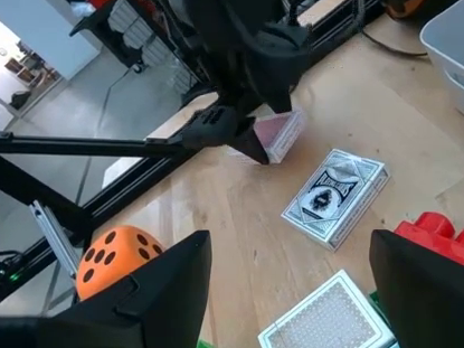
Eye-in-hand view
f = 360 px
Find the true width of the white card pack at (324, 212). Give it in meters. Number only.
0.090

